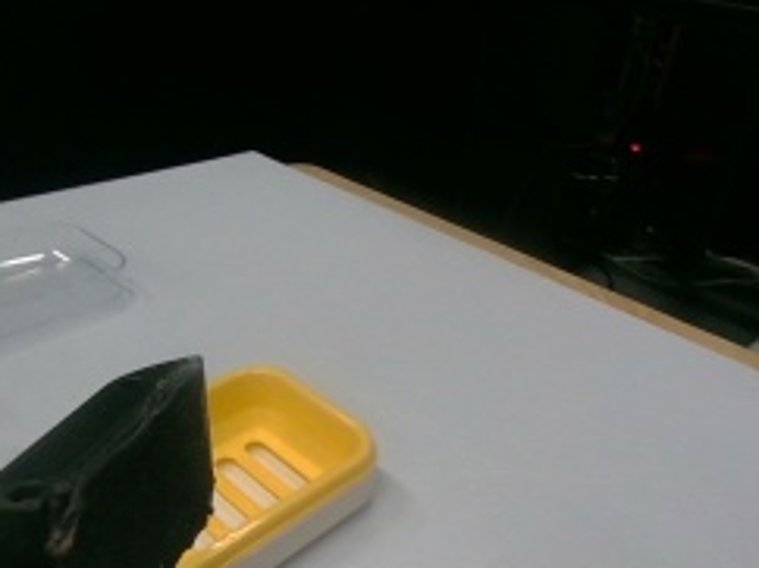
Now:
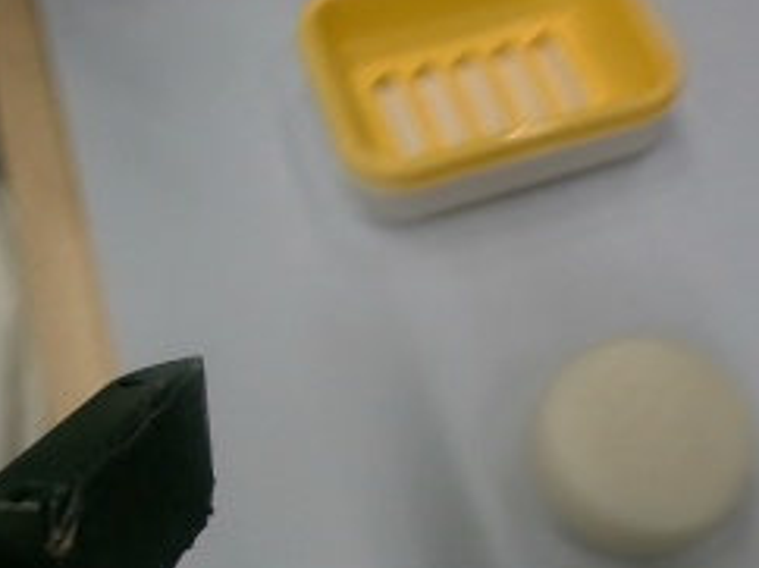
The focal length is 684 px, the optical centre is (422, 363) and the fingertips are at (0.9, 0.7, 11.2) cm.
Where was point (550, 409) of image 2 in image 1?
out of view
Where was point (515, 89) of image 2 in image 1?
[244, 491]
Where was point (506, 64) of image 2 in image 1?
[228, 475]
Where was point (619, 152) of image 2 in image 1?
[349, 509]
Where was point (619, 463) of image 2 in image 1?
out of view
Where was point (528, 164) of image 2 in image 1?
[277, 542]
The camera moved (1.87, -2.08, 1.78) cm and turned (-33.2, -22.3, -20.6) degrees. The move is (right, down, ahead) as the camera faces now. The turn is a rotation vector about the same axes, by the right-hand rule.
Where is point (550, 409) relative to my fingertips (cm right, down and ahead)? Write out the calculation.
In image 1: out of view, so can't triangulate
Depth ≈ 20.4 cm
Right of the camera = (x - centre x) · depth / focal length = (550 - 422) · 20.4 / 684 = 3.8 cm
Down from the camera = (y - centre y) · depth / focal length = (409 - 363) · 20.4 / 684 = 1.4 cm
Offset = (right, down, depth) - fingertips = (3.8, 1.4, 20.4) - (0.9, 0.7, 11.2) = (2.9, 0.7, 9.2) cm
Between the fingers? no
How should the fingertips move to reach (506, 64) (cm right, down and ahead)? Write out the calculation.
In image 1: (228, 475)
Lens distortion: small
Without the rotation = (228, 475) rotated by (33.2, 22.3, 20.6) degrees = (545, 34)
Parallax in x = 545 - 506 = 39 px
Pixels from centre = 545 - 422 = 123 px
Depth = (focal length · move right - pixels from centre · move ahead) / parallax = (684 · 1.87 - 123 · 1.78) / 39 = (1279.08 - 218.94) / 39 = 1060.14 / 39 = 27.2 cm
Right of the camera = (x - centre x) · depth / focal length = (506 - 422) · 27.2 / 684 = 3.3 cm
Down from the camera = (y - centre y) · depth / focal length = (64 - 363) · 27.2 / 684 = -11.9 cm
Offset = (right, down, depth) - fingertips = (3.3, -11.9, 27.2) - (0.9, 0.7, 11.2) = (2.4, -12.6, 16.0) cm
Between the fingers? no
